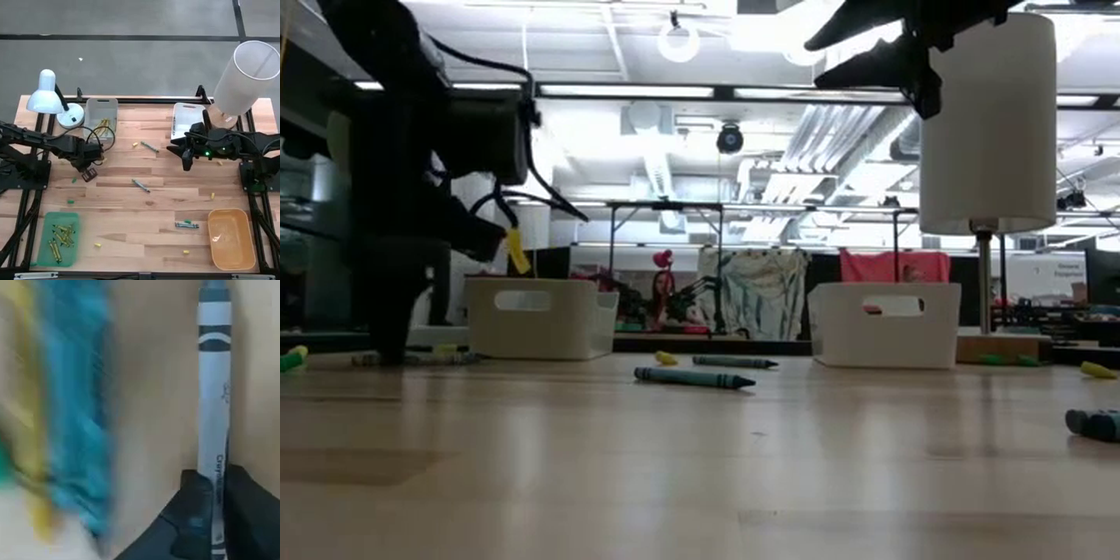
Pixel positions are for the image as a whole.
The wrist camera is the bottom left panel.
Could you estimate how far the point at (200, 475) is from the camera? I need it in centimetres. That's 9.7 centimetres.
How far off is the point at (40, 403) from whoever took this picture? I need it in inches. The camera is 4.0 inches from the point at (40, 403).
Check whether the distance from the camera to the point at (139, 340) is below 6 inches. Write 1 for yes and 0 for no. 1
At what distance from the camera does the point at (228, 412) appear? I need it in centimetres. Estimated at 9.3 centimetres.
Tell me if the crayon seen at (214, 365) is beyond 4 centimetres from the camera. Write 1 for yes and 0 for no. 1
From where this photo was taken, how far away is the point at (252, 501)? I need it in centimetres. I'd say 7.9 centimetres.
